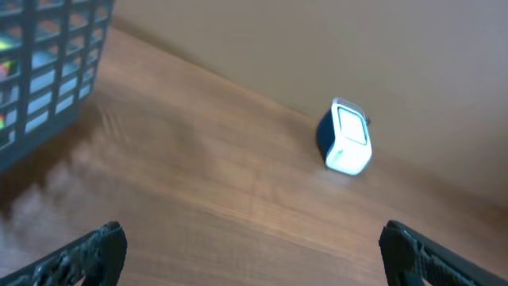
the white barcode scanner at (343, 138) lateral side relative to the gripper: right
TCP approach offset of the white barcode scanner at (343, 138): 14.5 inches
